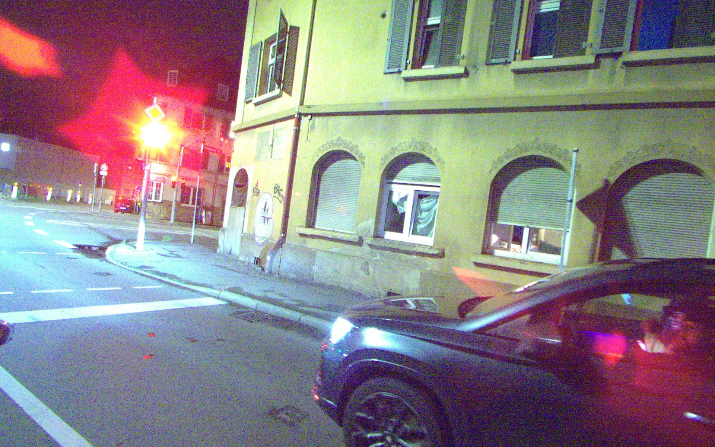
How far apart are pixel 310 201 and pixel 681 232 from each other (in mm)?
6877

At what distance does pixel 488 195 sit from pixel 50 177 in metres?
78.1

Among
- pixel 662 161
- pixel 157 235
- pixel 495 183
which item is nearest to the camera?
pixel 662 161

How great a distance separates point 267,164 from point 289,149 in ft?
3.75

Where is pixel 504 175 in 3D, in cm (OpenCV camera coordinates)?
(272, -105, 687)

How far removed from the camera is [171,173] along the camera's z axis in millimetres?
29974

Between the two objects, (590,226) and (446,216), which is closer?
(590,226)

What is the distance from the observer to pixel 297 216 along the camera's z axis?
28.9 feet

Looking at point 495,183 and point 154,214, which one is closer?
point 495,183

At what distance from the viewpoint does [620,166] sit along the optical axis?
5.89 m

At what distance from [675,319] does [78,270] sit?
9279 mm

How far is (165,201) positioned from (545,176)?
99.2 feet

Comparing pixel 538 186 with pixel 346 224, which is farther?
pixel 346 224

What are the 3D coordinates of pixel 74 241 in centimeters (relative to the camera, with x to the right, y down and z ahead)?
(-888, 25, 1146)

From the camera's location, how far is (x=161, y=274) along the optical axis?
8.03 meters

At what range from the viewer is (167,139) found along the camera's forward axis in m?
30.0

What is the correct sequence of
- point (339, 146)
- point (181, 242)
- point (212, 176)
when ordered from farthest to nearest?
point (212, 176), point (181, 242), point (339, 146)

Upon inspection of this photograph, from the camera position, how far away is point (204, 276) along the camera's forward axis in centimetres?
833

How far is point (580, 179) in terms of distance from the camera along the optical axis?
610 centimetres

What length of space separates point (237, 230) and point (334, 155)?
14.5ft

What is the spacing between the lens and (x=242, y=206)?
1120 cm

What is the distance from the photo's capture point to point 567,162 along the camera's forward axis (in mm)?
6194

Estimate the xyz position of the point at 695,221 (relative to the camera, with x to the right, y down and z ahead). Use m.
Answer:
(5.13, -0.18, 5.59)
